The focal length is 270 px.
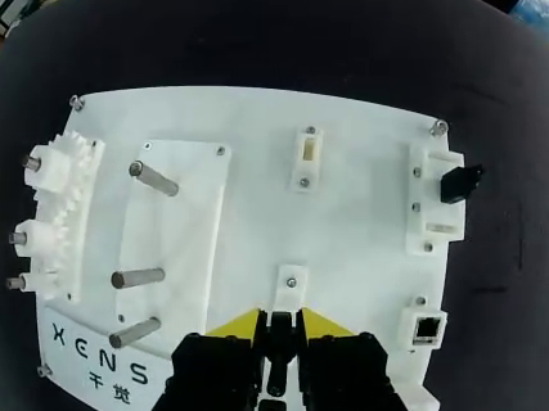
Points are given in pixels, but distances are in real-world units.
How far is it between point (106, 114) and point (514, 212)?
0.325 meters

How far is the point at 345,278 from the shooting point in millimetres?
143

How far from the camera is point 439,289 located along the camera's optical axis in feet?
0.447

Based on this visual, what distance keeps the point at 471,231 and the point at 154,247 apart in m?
0.203

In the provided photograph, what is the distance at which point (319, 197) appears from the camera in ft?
0.498

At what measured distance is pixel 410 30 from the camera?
18.0 centimetres

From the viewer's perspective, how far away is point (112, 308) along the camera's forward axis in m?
0.147

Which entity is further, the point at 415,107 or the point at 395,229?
the point at 415,107

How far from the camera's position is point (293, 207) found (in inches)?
5.97

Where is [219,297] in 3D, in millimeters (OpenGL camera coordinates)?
(-32, -52, -146)

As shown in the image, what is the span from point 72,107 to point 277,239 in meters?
0.220

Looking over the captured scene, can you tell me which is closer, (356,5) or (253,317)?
(253,317)

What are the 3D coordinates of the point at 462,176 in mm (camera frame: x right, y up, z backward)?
(86, 14, -104)

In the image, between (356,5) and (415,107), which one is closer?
(415,107)

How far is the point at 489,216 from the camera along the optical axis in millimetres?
150

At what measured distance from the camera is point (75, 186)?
0.151 m

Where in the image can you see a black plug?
(279, 335)

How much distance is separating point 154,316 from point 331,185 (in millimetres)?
129

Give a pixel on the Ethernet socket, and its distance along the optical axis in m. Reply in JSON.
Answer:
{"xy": [426, 328], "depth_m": 0.119}
